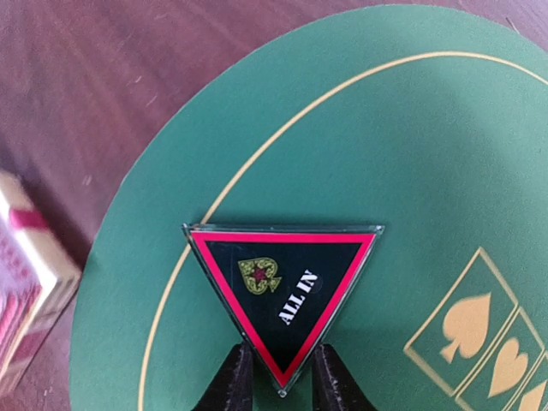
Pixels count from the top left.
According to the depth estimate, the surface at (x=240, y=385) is 7.4 centimetres from the camera.
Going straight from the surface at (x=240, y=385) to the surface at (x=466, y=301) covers 9.8 centimetres.
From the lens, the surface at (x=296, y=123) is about 11.0 centimetres away.
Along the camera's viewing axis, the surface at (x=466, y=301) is 10.3 centimetres out.
